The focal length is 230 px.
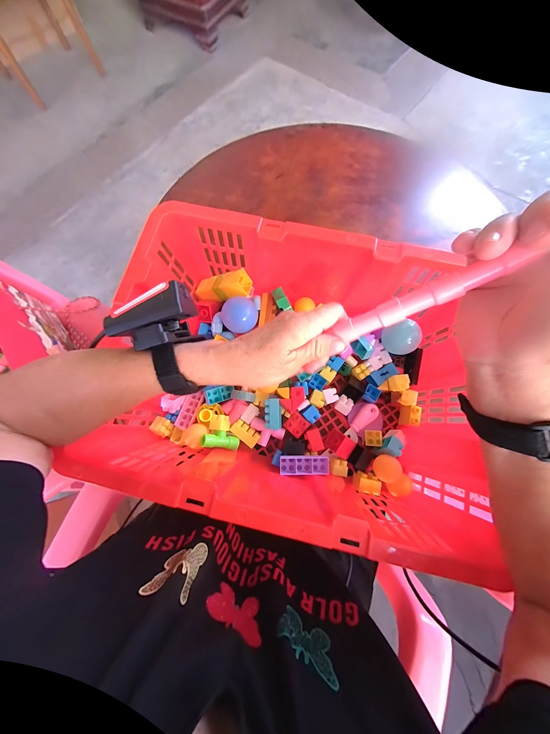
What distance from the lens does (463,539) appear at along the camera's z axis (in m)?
0.253

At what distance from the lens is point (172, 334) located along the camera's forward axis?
19.3cm

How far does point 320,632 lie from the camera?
7.88 inches

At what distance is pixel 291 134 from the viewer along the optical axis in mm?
574

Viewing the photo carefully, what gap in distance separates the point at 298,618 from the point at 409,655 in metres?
0.230

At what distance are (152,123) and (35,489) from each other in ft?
6.232

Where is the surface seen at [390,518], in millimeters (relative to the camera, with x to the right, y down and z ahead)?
(134, 177, 270)

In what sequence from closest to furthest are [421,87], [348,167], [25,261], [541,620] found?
[541,620] → [348,167] → [25,261] → [421,87]

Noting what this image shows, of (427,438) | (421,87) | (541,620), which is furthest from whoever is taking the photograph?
(421,87)

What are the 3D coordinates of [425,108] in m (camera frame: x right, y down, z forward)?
(0.847, -1.453, 1.310)

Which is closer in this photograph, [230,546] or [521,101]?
[230,546]

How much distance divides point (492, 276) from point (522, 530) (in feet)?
0.636

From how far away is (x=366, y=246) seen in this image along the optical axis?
296mm

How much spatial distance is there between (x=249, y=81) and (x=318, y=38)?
52.0cm

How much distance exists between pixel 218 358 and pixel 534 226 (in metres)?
0.216

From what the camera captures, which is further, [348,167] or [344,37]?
[344,37]

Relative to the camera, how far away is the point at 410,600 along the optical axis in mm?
330

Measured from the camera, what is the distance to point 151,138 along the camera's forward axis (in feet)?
4.450

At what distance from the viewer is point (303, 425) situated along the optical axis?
36.9cm

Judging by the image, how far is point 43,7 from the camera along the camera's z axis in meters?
1.187

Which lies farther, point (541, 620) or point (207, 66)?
point (207, 66)

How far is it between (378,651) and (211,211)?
0.477 m

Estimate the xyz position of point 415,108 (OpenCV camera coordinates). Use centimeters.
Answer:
(79.1, -145.5, 130.9)
